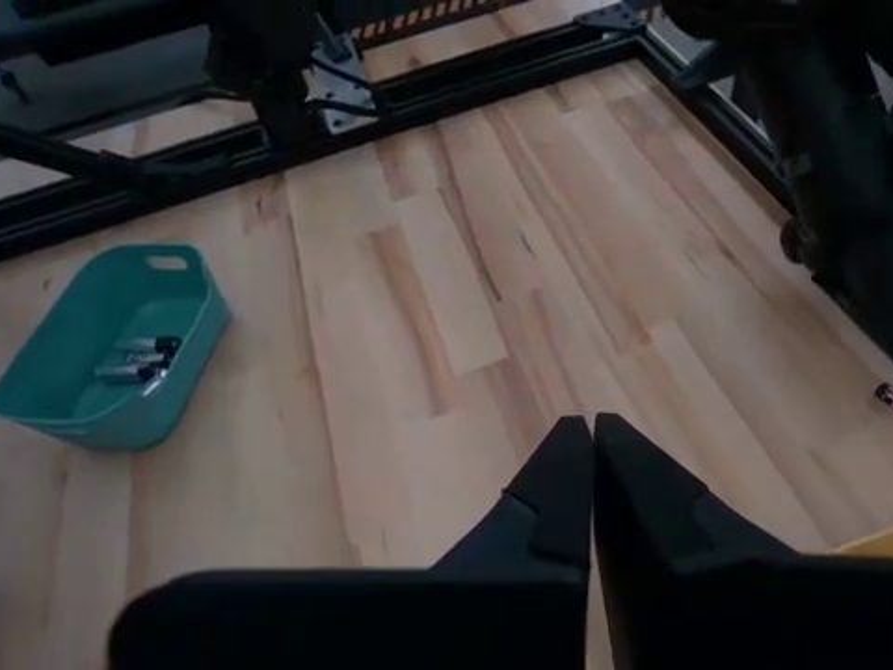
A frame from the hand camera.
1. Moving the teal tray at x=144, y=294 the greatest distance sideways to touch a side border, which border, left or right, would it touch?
Right
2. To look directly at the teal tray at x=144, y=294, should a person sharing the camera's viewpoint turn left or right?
Left
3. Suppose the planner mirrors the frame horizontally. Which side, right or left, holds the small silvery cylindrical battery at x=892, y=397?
Left
